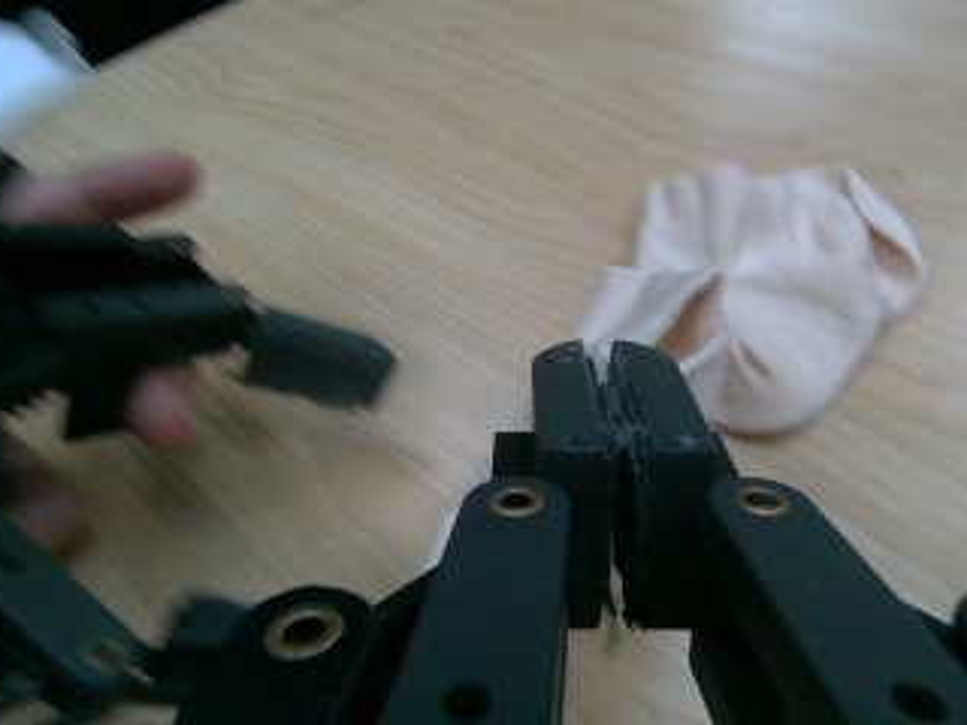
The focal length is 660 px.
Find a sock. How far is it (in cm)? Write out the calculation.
Position in the image: (784, 303)
Edges: (645, 209), (869, 352)
Apparent span = √((869 − 645)² + (352 − 209)²) = 266 px
Actual span ≈ 9.2 cm
Distance = focal length × actual span ÷ apparent span = 660 × 9.2 ÷ 266 = 22.8 cm
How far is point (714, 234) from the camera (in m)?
0.22
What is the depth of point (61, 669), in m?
0.10
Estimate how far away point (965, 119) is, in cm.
27.9
